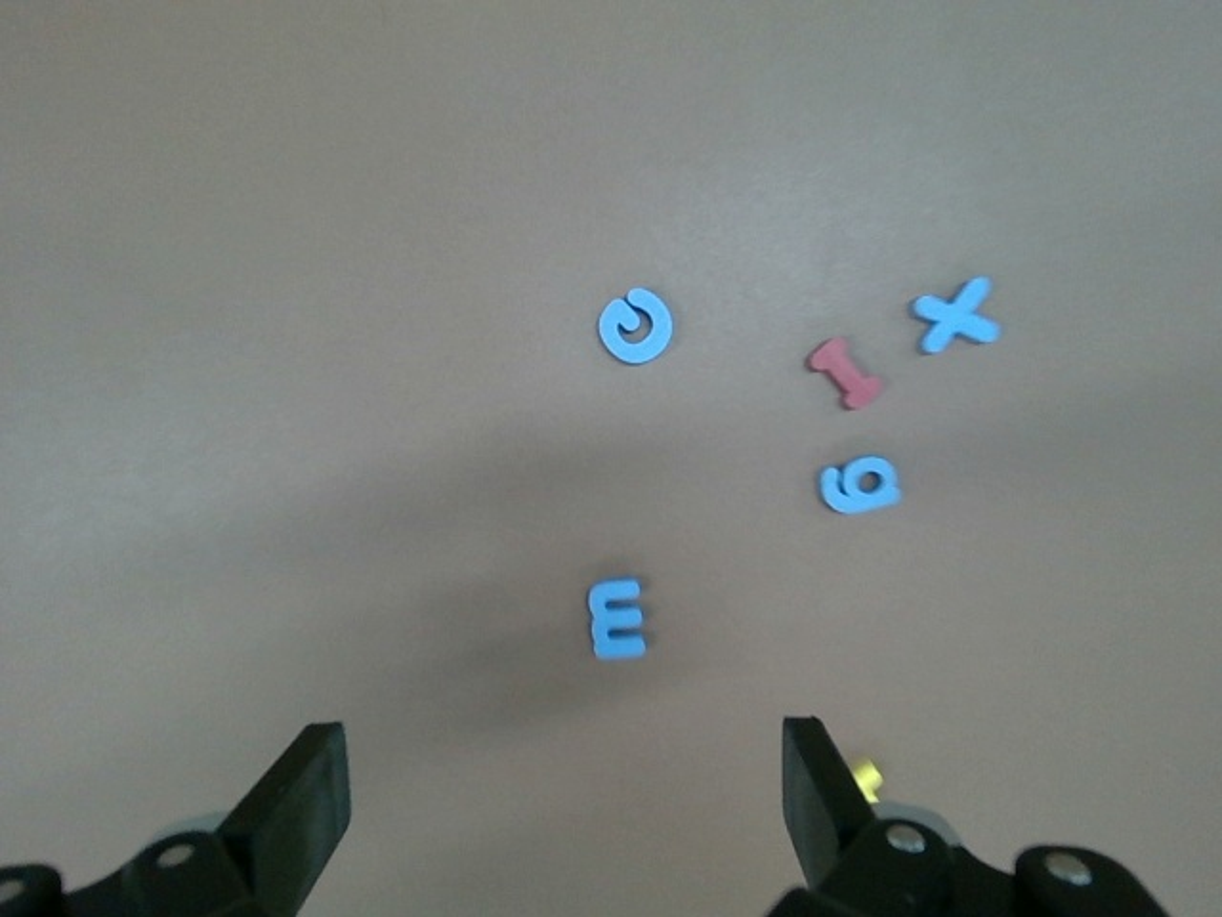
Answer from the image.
Question: For my lab report, what is the width of the blue curled letter seen at (842, 491)? (in cm) Answer in JSON.
Answer: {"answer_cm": 2.4}

Question: What distance separates the blue curled letter seen at (842, 491) from the camera? (in cm) Answer in JSON.
Answer: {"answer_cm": 34.4}

Question: What is the longest dimension of the blue curled letter seen at (842, 491)? (in cm) Answer in JSON.
Answer: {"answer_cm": 3.5}

